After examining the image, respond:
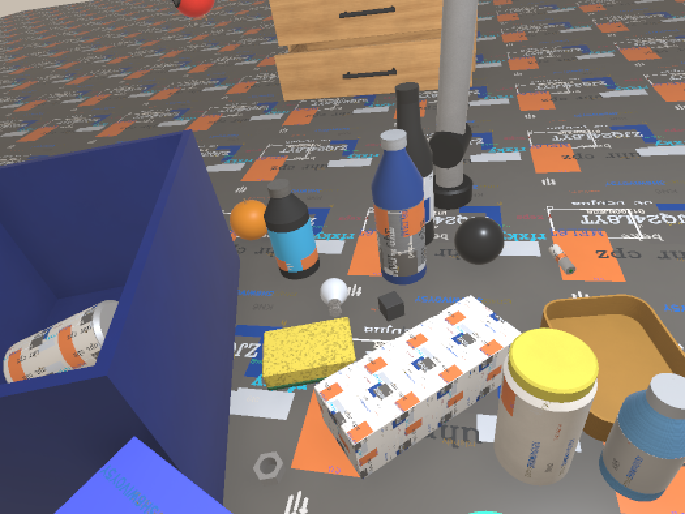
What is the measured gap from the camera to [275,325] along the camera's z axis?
591mm

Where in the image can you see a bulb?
[334, 295]

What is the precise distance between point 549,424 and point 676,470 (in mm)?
110

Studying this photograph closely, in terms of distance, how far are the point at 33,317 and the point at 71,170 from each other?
225mm

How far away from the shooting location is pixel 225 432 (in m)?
0.464

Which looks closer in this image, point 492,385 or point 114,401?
point 114,401

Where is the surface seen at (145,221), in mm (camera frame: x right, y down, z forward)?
(-282, -50, 642)

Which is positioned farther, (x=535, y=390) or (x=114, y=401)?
(x=535, y=390)

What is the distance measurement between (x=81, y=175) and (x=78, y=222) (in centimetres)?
7.5

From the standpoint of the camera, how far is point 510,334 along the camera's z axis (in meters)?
0.443

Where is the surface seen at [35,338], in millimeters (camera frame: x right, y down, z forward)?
(-310, 83, 451)

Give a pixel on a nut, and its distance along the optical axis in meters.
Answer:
(264,463), 0.433 meters

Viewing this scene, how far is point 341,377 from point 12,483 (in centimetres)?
26.5

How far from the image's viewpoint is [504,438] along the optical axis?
37.5 cm

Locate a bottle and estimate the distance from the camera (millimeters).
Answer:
(399, 211), 544 millimeters

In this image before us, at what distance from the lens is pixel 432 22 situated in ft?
3.701

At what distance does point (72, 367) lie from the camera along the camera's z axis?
0.436 metres

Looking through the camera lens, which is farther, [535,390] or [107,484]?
[535,390]

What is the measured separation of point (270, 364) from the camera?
50.1 cm

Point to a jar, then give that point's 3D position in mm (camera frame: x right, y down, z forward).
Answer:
(543, 405), at (144, 106, 317)

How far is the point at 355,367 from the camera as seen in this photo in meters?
0.439
